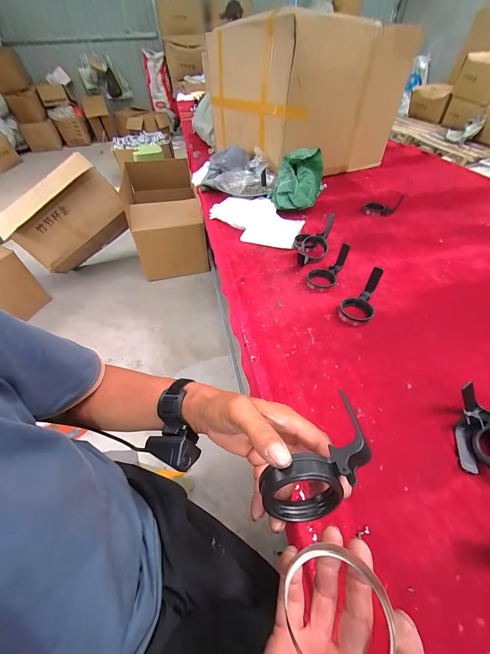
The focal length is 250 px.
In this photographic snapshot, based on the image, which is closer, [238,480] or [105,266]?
[238,480]

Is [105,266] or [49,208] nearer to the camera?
[49,208]

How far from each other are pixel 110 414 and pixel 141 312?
1284 mm

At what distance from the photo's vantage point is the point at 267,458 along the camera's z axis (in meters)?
0.204

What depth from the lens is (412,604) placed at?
26.9cm

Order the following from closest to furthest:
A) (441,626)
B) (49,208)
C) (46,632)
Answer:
(46,632) → (441,626) → (49,208)

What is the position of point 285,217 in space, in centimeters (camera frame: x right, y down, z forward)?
(14.2, -38.3, 87.3)

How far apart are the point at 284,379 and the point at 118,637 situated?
364 millimetres

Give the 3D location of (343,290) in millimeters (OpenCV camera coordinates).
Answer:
(241, -90, 615)

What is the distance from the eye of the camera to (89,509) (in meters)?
0.258

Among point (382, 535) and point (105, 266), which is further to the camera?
point (105, 266)

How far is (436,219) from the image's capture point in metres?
0.870

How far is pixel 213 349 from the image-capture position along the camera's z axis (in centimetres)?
141.9

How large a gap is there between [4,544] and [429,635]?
400 millimetres

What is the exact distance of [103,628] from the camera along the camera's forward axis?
0.249 m

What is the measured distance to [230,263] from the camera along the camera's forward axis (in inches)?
27.21

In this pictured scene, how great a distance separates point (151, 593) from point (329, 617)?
0.253 meters

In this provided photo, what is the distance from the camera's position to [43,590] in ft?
0.653

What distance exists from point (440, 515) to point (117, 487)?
0.423m

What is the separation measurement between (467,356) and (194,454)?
1.695 ft

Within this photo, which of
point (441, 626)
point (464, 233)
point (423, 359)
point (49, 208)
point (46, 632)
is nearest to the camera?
point (46, 632)

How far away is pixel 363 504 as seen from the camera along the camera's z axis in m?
0.325

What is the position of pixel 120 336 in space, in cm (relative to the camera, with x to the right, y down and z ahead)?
(-72.2, 5.6, 145.5)
